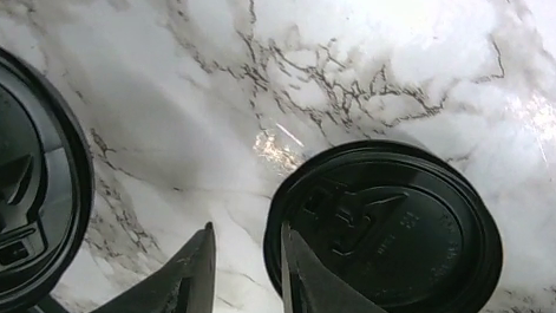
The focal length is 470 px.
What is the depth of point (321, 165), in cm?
18.6
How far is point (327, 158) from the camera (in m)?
0.186
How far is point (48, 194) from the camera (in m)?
0.150
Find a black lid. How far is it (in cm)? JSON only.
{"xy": [387, 215], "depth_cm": 18.9}
